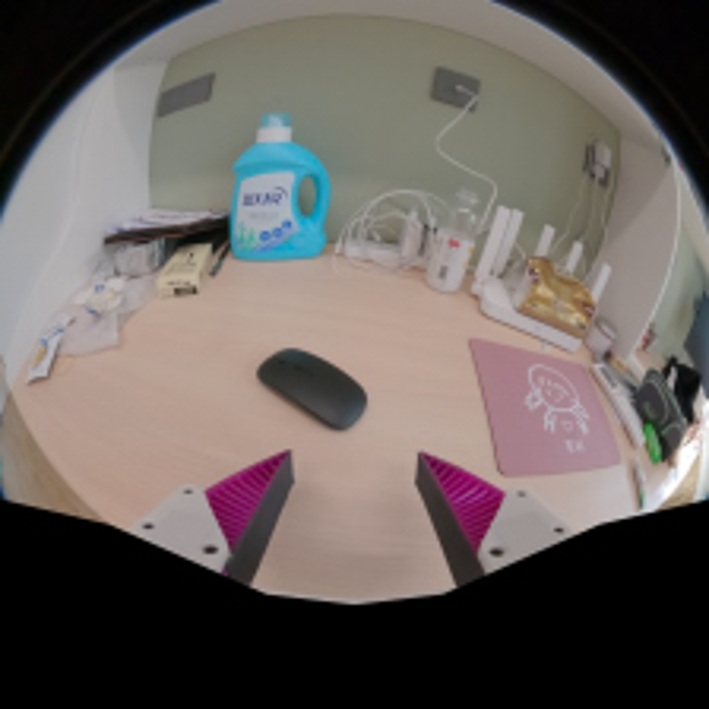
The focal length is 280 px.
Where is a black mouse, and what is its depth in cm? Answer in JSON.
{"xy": [311, 387], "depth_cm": 24.6}
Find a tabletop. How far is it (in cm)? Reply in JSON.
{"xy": [159, 444], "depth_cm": 19.3}
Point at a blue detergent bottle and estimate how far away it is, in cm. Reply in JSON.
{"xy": [280, 188], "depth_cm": 38.3}
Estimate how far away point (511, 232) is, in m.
0.431
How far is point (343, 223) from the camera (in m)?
0.529
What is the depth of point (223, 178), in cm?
47.2
